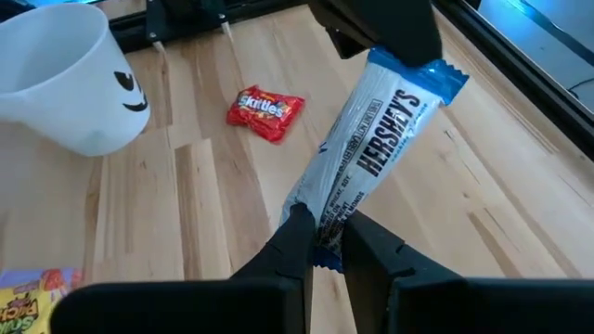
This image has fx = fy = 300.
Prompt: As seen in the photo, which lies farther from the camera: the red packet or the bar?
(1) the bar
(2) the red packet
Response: 2

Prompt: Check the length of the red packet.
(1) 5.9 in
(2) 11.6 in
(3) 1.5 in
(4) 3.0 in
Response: 4

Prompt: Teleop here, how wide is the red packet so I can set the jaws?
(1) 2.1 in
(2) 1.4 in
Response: 1

